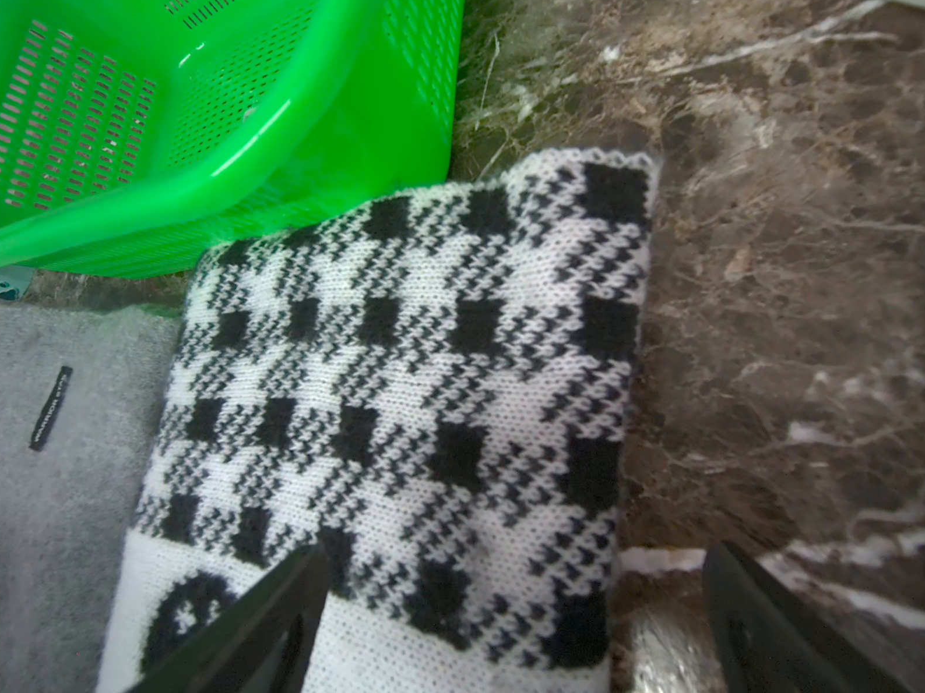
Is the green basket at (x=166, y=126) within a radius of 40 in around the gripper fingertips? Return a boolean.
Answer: true
